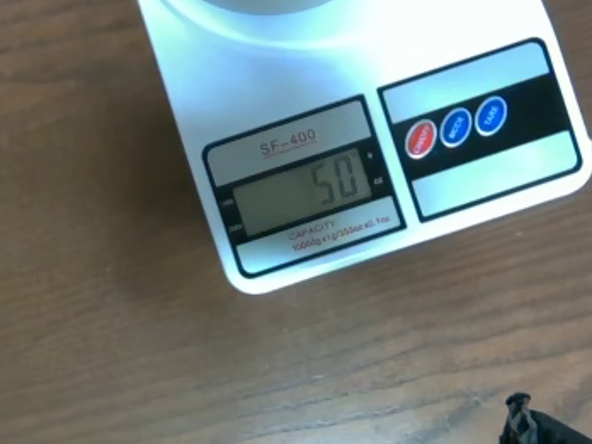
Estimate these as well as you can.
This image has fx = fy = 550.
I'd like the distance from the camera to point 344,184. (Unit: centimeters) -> About 22.1 centimeters
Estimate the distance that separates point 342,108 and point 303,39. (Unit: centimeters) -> About 3.0 centimeters
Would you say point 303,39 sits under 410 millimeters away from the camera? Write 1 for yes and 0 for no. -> 1
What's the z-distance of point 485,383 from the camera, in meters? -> About 0.228 meters
